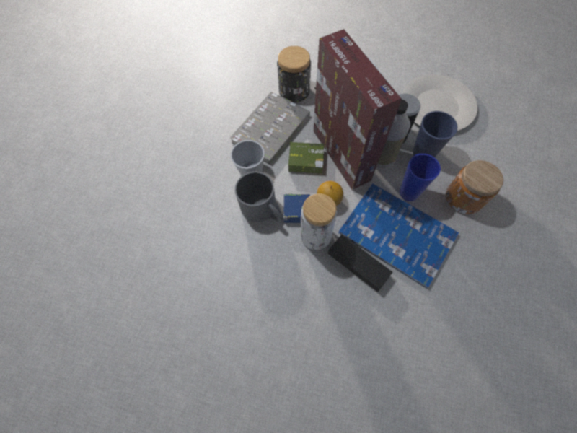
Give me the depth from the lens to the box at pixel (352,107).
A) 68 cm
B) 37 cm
A) 68 cm
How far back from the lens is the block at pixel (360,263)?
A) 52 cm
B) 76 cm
B) 76 cm
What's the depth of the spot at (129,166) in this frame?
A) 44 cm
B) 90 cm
B) 90 cm
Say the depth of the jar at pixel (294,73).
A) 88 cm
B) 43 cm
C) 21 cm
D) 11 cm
A) 88 cm
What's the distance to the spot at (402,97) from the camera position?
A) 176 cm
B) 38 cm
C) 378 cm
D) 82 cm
D) 82 cm
